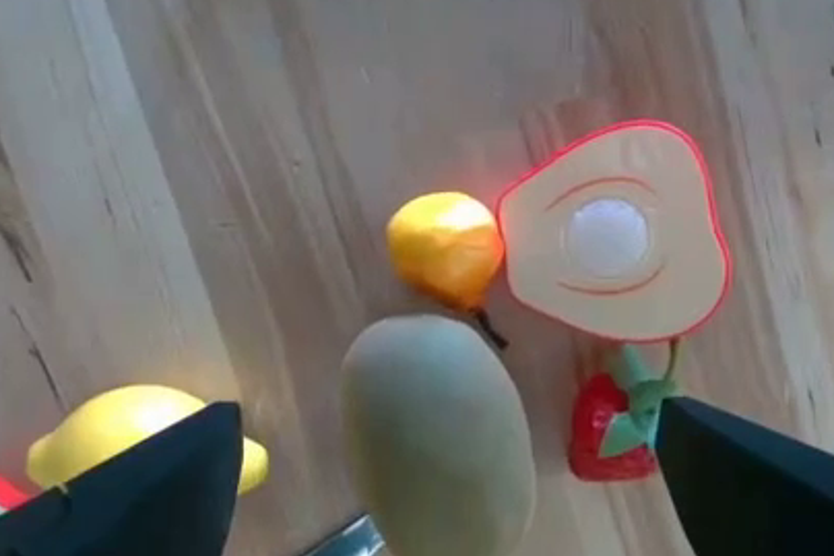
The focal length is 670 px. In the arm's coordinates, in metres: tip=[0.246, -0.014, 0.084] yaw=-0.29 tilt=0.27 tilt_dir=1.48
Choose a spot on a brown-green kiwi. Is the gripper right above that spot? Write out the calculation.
Brown-green kiwi: at (440, 451)
Spot straight below the gripper: (455, 362)
Offset right in the picture ≈ -0.004 m
Offset up in the picture ≈ -0.021 m
Picture right, in the arm's axes = (cos(yaw), sin(yaw)) = (cos(-0.29), sin(-0.29)) = (0.958, -0.286)
Picture up, in the arm's axes = (-sin(yaw), cos(yaw)) = (0.286, 0.958)
Move = offset right * picture right + offset up * picture up = -0.004 * (0.958, -0.286) + (-0.021) * (0.286, 0.958) = (-0.010, -0.019) m
New position = tip + move = (0.246, -0.014) + (-0.010, -0.019) = (0.236, -0.033) m
Length of the move = sqrt((-0.010)^2 + (-0.019)^2) = 0.021 m
Lined up (within 0.02 m)? 0.021 >= 0.02, so no
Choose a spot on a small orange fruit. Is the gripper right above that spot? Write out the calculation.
Small orange fruit: at (442, 242)
Spot straight below the gripper: (455, 362)
Offset right in the picture ≈ -0.003 m
Offset up in the picture ≈ 0.028 m
Picture right, in the arm's axes = (cos(yaw), sin(yaw)) = (cos(-0.29), sin(-0.29)) = (0.958, -0.286)
Picture up, in the arm's axes = (-sin(yaw), cos(yaw)) = (0.286, 0.958)
Move = offset right * picture right + offset up * picture up = -0.003 * (0.958, -0.286) + 0.028 * (0.286, 0.958) = (0.005, 0.028) m
New position = tip + move = (0.246, -0.014) + (0.005, 0.028) = (0.251, 0.014) m
Length of the move = sqrt(0.005^2 + 0.028^2) = 0.028 m
Lined up (within 0.02 m)? 0.028 >= 0.02, so no
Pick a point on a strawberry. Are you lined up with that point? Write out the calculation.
Strawberry: at (610, 433)
Spot straight below the gripper: (455, 362)
Offset right in the picture ≈ 0.041 m
Offset up in the picture ≈ -0.022 m
Picture right, in the arm's axes = (cos(yaw), sin(yaw)) = (cos(-0.29), sin(-0.29)) = (0.958, -0.286)
Picture up, in the arm's axes = (-sin(yaw), cos(yaw)) = (0.286, 0.958)
Move = offset right * picture right + offset up * picture up = 0.041 * (0.958, -0.286) + (-0.022) * (0.286, 0.958) = (0.033, -0.033) m
New position = tip + move = (0.246, -0.014) + (0.033, -0.033) = (0.279, -0.047) m
Length of the move = sqrt(0.033^2 + (-0.033)^2) = 0.047 m
Lined up (within 0.02 m)? 0.047 >= 0.02, so no
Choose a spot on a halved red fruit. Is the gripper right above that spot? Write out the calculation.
Halved red fruit: at (620, 236)
Spot straight below the gripper: (455, 362)
Offset right in the picture ≈ 0.042 m
Offset up in the picture ≈ 0.030 m
Picture right, in the arm's axes = (cos(yaw), sin(yaw)) = (cos(-0.29), sin(-0.29)) = (0.958, -0.286)
Picture up, in the arm's axes = (-sin(yaw), cos(yaw)) = (0.286, 0.958)
Move = offset right * picture right + offset up * picture up = 0.042 * (0.958, -0.286) + 0.030 * (0.286, 0.958) = (0.049, 0.017) m
New position = tip + move = (0.246, -0.014) + (0.049, 0.017) = (0.295, 0.003) m
Length of the move = sqrt(0.049^2 + 0.017^2) = 0.052 m
Lined up (within 0.02 m)? 0.052 >= 0.02, so no
